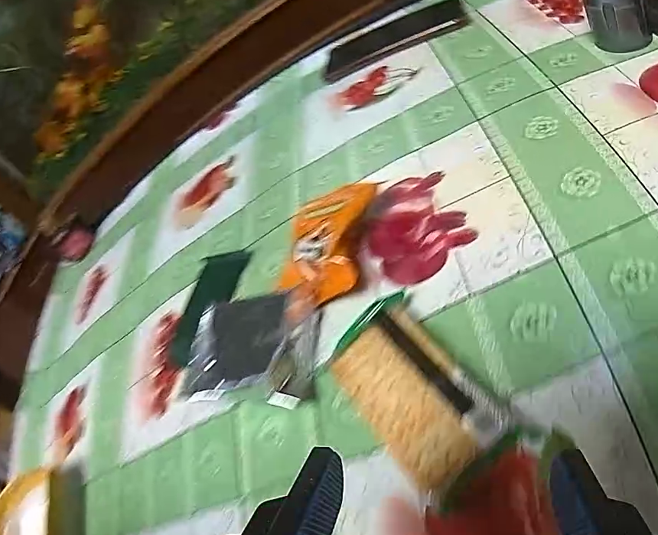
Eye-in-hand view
How far away does pixel [341, 375] sit from the point where this was shot, in m? Digits only.
0.218

Which is closest to the camera between the silver-black pouch near [239, 346] and the dark green packet near [216, 288]?
silver-black pouch

hey which is further back, the orange pouch near [327, 254] or the cracker pack near [415, 399]
orange pouch

For pixel [121, 203] and pixel [468, 278], how much farther from the camera is the first, in m? Digits only.
0.443

Give me the difference in range between pixel [69, 176] and pixel [133, 504], the first being farther. (Unit: m) Digits only.
1.022

Compute the depth of pixel [259, 107] in camera coordinates. (Unit: m) Digits only.
0.541

Tell me the distance from the viewpoint to pixel [87, 184]. (Unit: m) Digits only.
1.298

